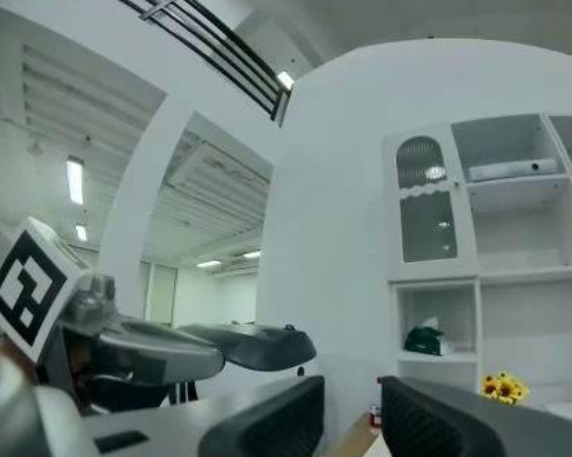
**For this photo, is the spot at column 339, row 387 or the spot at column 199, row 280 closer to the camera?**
the spot at column 339, row 387

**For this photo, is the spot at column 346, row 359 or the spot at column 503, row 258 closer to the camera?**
the spot at column 503, row 258

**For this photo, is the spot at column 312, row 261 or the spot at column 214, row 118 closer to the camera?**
the spot at column 312, row 261

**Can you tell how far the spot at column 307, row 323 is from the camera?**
approx. 1.095 m

